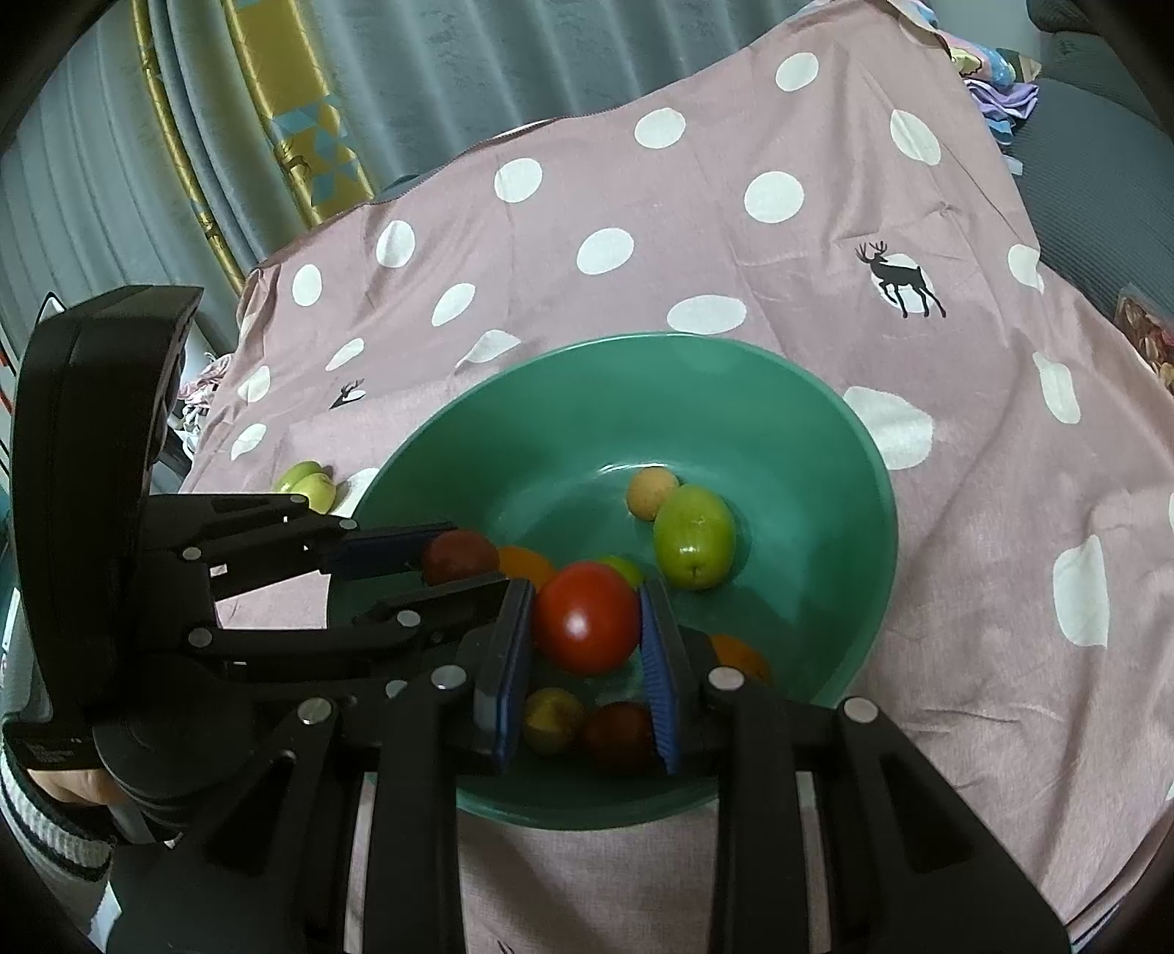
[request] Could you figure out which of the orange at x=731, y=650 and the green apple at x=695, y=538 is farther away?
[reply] The green apple.
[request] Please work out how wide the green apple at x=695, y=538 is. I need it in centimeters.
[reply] 3.5 cm.
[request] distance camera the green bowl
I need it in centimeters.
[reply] 24.6 cm.
